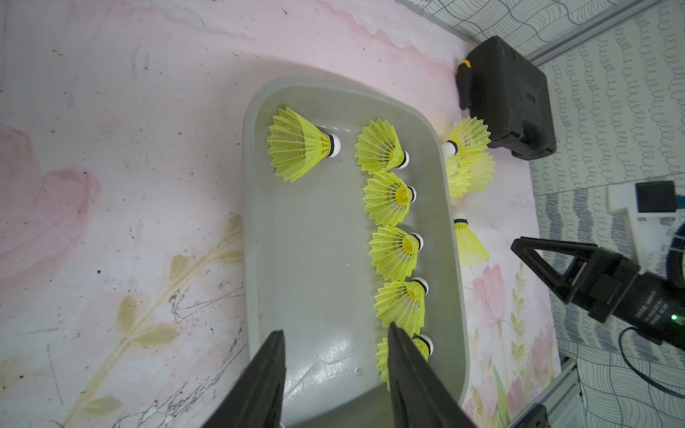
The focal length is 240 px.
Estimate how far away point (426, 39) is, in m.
0.441
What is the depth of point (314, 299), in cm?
26.5
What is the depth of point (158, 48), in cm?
22.0
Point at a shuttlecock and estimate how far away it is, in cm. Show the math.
Pixel: (300, 144)
Endpoints: (280, 175), (311, 124)
Span in the image = sqrt((311 - 280)^2 + (175 - 124)^2) = 60 px
Actual span: about 6.0 cm
Depth = focal length * actual span / span in the image = 240 * 6.0 / 60 = 24.0 cm
